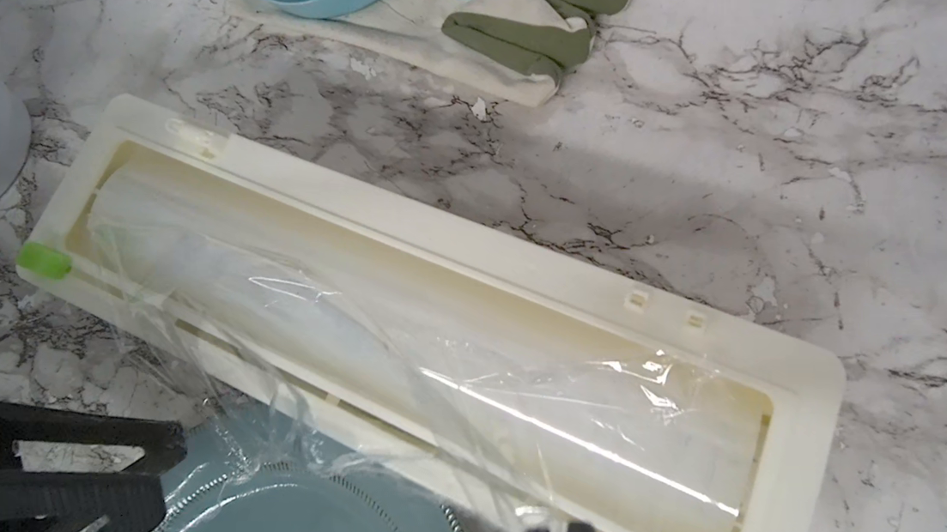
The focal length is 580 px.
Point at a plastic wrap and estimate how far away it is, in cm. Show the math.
Location: (428, 366)
Edge pixels: (91, 247), (743, 499)
Apparent size = √((743 − 91)² + (499 − 247)²) = 699 px
Physical size ≈ 27.2 cm
Distance = focal length × physical size ÷ apparent size = 580 × 27.2 ÷ 699 = 22.6 cm
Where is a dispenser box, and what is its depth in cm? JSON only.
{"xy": [807, 438], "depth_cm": 18.3}
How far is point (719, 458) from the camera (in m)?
0.185
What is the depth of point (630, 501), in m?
0.188
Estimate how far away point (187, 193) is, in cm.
24.4
